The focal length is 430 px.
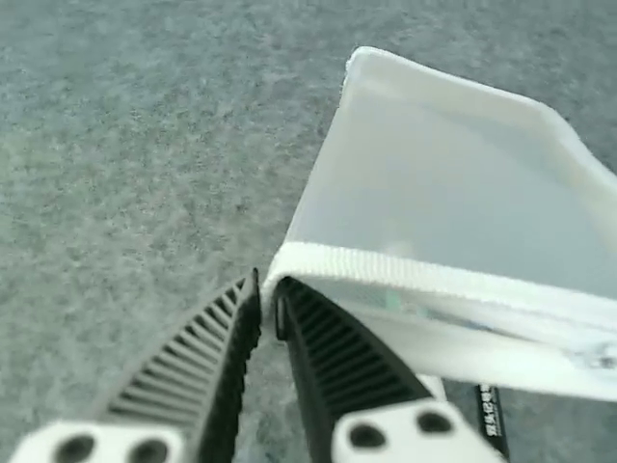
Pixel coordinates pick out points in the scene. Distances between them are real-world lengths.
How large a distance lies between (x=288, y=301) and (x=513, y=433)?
0.542ft

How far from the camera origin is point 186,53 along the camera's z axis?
0.934ft

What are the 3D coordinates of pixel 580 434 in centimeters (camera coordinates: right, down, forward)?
(13.6, 10.1, 21.7)

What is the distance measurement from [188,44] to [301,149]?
107mm

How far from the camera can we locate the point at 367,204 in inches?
9.36

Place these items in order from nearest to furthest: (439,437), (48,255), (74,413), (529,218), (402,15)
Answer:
(439,437), (74,413), (48,255), (529,218), (402,15)

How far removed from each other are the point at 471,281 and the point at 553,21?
295 millimetres

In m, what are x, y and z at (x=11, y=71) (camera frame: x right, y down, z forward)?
(-0.184, -0.099, 0.269)

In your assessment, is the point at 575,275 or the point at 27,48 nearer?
the point at 575,275

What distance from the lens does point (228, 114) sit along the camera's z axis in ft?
0.884

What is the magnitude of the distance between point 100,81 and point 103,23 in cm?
4.8

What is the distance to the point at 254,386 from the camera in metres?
0.211

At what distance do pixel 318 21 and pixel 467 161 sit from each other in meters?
0.144

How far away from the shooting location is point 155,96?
0.270 meters

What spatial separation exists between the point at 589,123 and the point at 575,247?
9.7 cm

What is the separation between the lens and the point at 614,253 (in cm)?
25.0

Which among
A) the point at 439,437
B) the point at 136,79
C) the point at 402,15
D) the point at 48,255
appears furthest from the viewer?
the point at 402,15

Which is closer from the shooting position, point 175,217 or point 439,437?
point 439,437

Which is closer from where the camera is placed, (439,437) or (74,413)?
(439,437)

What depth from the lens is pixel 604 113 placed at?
11.64 inches

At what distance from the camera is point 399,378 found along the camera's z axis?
3.44 inches

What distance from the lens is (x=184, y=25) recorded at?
294 millimetres

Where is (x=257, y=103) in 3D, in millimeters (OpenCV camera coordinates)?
(-32, -81, 274)
